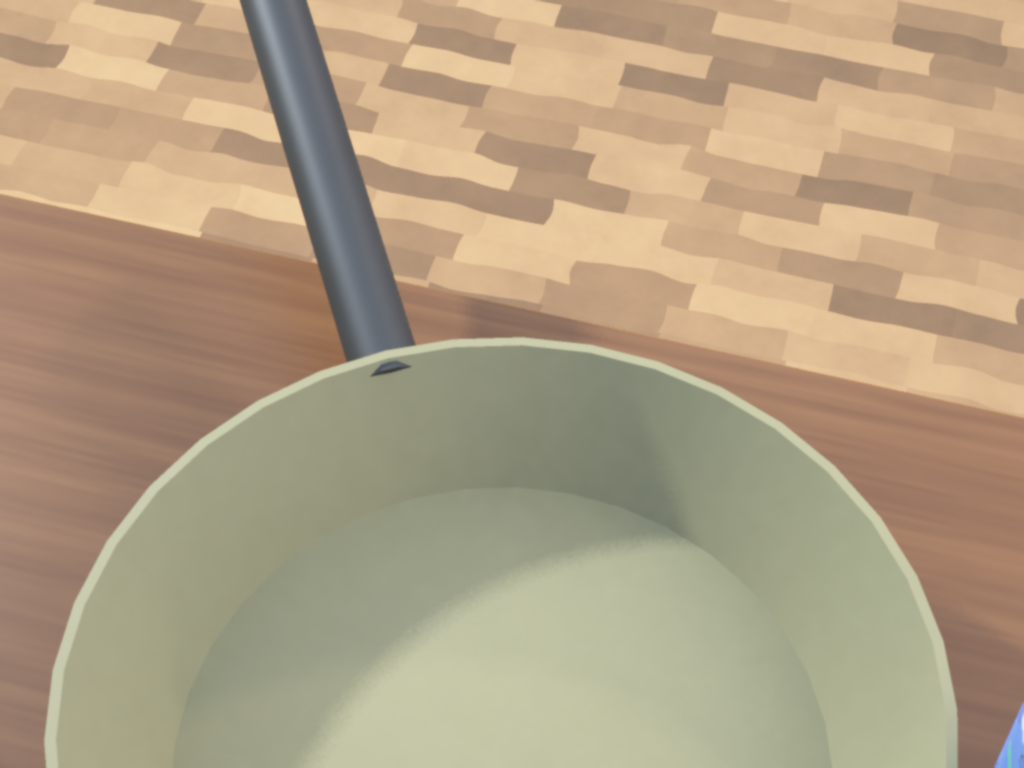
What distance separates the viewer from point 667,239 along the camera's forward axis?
5.447 ft

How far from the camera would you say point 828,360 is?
1580 mm

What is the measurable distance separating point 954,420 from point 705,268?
1027mm

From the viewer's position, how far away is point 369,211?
0.607 m

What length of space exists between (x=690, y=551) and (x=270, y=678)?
0.132m

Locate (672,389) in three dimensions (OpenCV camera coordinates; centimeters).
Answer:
(4.8, 0.2, 57.5)

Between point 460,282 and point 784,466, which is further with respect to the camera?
point 460,282

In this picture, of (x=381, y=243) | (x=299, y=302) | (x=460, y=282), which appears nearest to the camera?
(x=381, y=243)

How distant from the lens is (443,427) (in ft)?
1.932

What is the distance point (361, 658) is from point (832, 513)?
0.143m

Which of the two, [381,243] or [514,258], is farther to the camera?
[514,258]

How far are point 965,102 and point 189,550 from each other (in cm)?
134.5

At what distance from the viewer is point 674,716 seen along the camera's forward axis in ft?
1.806

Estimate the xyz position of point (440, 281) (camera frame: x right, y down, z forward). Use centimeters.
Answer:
(-6.1, -8.7, 163.0)

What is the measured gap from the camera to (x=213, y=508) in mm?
562

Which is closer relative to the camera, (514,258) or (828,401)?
(828,401)

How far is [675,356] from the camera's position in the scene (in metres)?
0.635

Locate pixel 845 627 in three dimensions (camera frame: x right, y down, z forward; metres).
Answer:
(0.095, 0.069, 0.548)

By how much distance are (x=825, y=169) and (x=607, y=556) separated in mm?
1181

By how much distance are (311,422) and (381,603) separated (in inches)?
2.28

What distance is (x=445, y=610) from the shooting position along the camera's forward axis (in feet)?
1.875

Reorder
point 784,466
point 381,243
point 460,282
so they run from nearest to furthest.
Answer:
point 784,466
point 381,243
point 460,282

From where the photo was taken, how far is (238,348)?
2.089 feet
